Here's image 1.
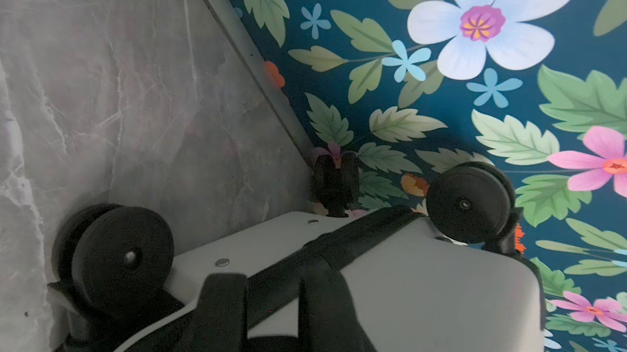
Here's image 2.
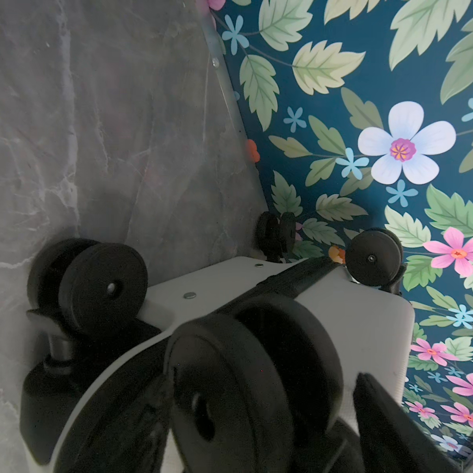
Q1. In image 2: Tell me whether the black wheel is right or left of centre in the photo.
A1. left

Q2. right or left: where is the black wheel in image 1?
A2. left

